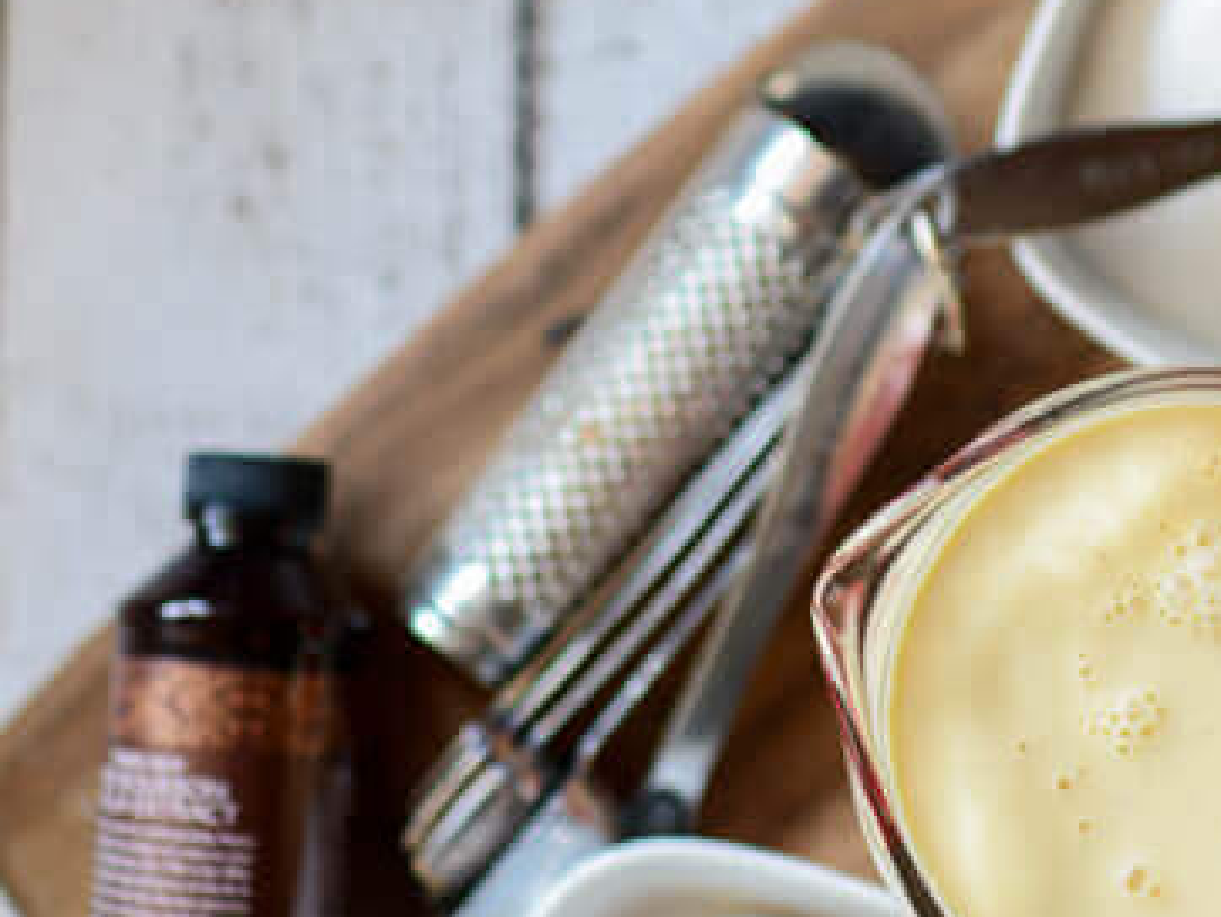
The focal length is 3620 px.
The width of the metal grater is 3 centimeters.
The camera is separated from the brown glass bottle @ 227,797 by 64 centimeters.
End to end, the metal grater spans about 13 centimeters.
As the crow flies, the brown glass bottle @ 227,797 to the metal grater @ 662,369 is 11 centimeters.
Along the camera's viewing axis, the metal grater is 65 centimeters out.
